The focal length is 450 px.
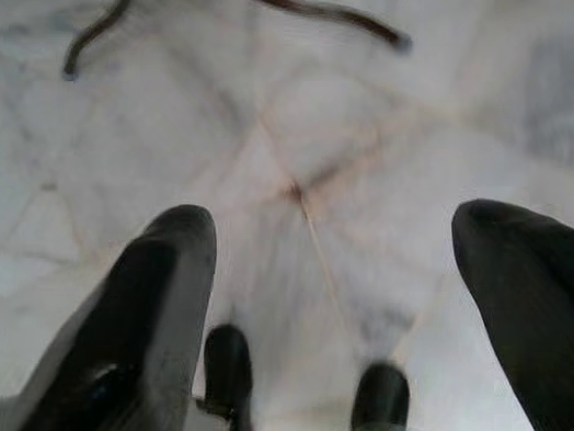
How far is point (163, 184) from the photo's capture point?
2.425 ft

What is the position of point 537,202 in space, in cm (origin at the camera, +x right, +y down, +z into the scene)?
(34.3, -1.8, 60.9)

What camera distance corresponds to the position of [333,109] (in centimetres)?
70.4

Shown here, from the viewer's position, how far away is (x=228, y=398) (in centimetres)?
58.7

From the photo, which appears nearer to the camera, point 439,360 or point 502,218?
point 502,218

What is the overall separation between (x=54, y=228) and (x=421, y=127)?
0.64 m

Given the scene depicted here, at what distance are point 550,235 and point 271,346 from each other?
1.970ft

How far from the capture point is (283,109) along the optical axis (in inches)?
28.48

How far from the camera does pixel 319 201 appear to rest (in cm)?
67.4

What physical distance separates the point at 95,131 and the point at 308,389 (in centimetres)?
58.1

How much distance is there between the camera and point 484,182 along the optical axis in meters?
0.63

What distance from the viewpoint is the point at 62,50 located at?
2.771 ft

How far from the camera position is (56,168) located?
0.81m

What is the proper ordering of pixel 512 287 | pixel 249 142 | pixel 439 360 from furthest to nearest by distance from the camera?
pixel 249 142 → pixel 439 360 → pixel 512 287

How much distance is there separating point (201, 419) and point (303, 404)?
17.8cm

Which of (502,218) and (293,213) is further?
(293,213)

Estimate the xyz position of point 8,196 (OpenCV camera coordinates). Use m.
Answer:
(-0.517, -0.035, 0.815)

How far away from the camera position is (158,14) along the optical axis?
2.740ft

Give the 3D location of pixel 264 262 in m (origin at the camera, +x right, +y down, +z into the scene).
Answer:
(-0.034, 0.070, 0.669)

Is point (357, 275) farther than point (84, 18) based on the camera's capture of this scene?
No

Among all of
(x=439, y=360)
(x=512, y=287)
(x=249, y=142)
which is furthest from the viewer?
(x=249, y=142)

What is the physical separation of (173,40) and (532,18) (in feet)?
2.11

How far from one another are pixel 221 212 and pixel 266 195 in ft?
0.25
